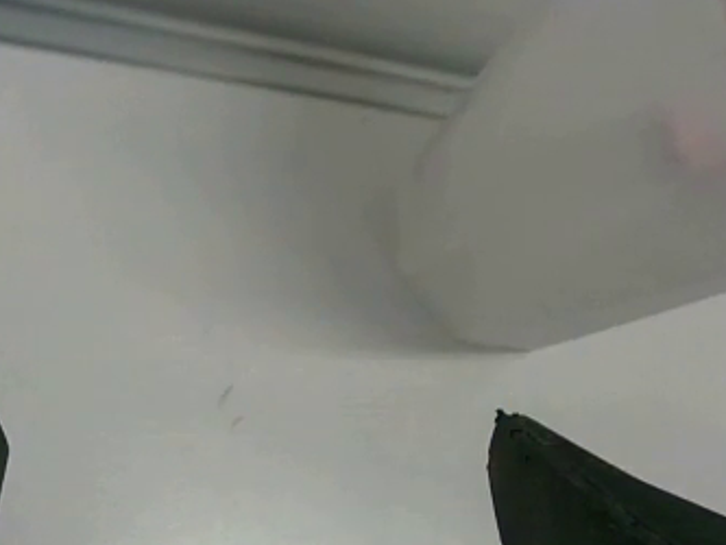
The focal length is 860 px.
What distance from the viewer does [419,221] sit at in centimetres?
54.6

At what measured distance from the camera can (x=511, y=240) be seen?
47.4 centimetres

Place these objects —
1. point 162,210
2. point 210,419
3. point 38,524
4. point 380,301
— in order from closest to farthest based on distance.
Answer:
point 38,524 < point 210,419 < point 162,210 < point 380,301

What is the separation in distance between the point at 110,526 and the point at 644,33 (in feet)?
1.135

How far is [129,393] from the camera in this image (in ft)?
1.532

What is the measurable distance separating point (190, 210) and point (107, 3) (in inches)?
6.99

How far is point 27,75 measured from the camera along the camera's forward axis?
50.9 centimetres

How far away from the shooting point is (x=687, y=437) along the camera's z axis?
2.106 ft

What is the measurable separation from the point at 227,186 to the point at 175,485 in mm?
192

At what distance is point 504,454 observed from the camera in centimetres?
14.3

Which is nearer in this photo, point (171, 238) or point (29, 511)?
point (29, 511)

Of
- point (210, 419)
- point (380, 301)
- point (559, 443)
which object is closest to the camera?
point (559, 443)

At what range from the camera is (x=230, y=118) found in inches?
22.17

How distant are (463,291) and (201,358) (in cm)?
16.6

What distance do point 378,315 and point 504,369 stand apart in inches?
3.88

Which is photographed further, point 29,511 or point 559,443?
point 29,511

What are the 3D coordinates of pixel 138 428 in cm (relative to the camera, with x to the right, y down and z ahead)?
(-12.5, 8.7, 46.2)

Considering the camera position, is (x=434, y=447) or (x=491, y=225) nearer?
(x=491, y=225)

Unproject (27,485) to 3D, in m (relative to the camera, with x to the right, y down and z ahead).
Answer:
(-0.175, 0.111, 0.424)

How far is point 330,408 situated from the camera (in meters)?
0.520

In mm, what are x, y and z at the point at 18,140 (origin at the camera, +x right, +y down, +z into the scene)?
(-204, -78, 492)

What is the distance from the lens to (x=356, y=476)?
511 mm

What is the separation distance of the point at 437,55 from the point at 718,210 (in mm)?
355
